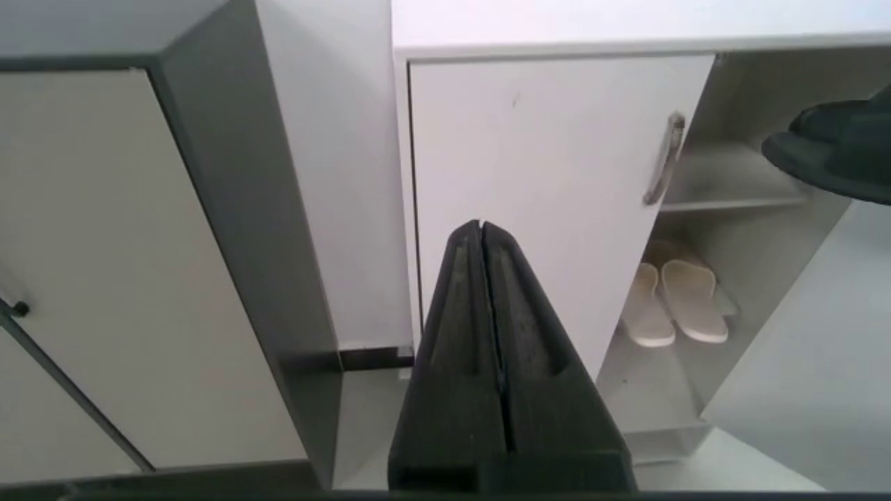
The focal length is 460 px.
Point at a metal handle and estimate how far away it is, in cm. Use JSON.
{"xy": [673, 139], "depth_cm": 38.5}
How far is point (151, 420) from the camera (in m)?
0.63
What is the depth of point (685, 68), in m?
0.35
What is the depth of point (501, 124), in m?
0.36
